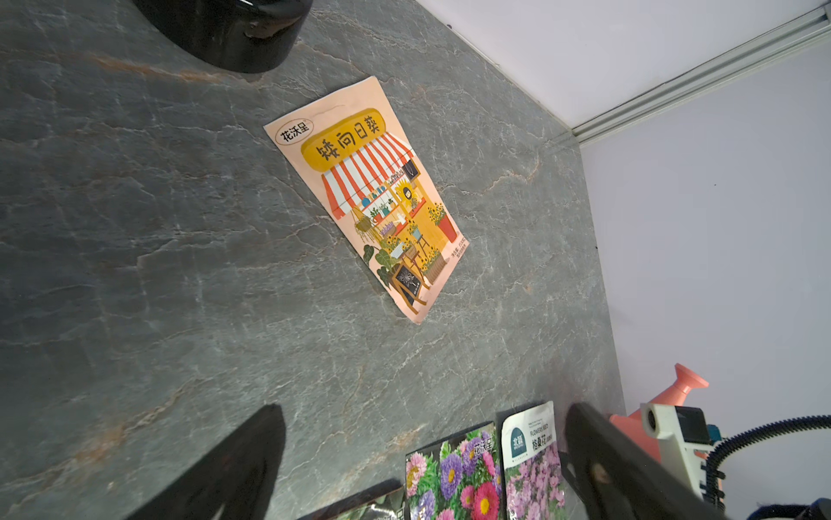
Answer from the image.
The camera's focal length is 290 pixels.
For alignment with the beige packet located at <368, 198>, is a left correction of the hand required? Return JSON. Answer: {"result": true}
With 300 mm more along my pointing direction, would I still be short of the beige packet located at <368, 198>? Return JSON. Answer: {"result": false}
